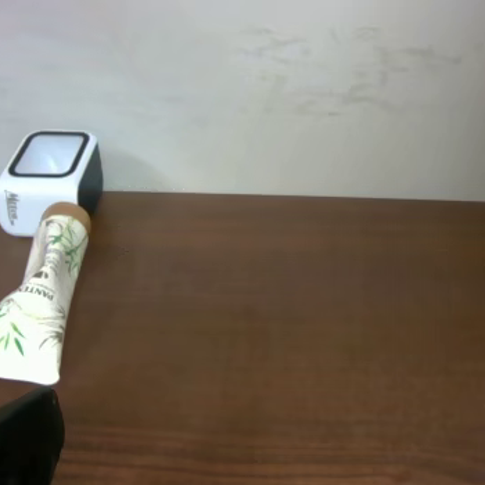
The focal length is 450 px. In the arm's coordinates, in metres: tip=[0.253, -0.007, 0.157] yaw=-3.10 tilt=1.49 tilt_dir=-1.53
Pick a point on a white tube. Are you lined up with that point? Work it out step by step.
White tube: pixel (9, 347)
Going straight down, the gripper lands: below the picture
Offset right in the picture ≈ -0.186 m
Offset up in the picture ≈ 0.170 m
Picture right, in the arm's axes = (cos(yaw), sin(yaw)) = (cos(-3.10), sin(-3.10)) = (-0.999, -0.042)
Picture up, in the arm's axes = (-sin(yaw), cos(yaw)) = (0.042, -0.999)
Move = offset right × picture right + offset up × picture up = -0.186 × (-0.999, -0.042) + 0.170 × (0.042, -0.999) = (0.193, -0.162) m
Target = tip + move = (0.253, -0.007) + (0.193, -0.162) = (0.446, -0.169) m
Length of the move = √(0.193² + (-0.162)²) = 0.252 m
Lined up (within 0.02 m)? 0.252 ≥ 0.02, so no
